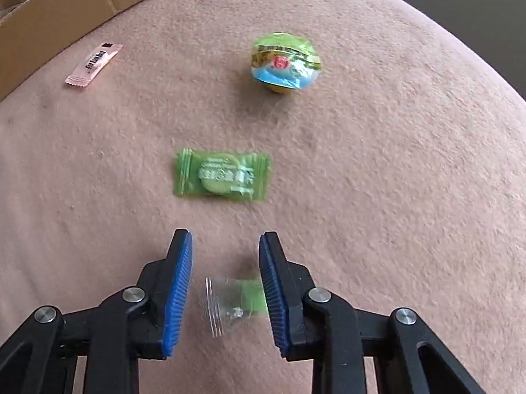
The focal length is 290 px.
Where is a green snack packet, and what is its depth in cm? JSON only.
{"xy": [229, 175], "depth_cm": 14.5}
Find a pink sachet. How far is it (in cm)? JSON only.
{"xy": [102, 54], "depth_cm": 19.7}
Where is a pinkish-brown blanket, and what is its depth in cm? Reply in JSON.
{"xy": [419, 187], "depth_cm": 12.9}
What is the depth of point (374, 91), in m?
0.156
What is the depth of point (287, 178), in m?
0.142
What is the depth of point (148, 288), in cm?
8.4
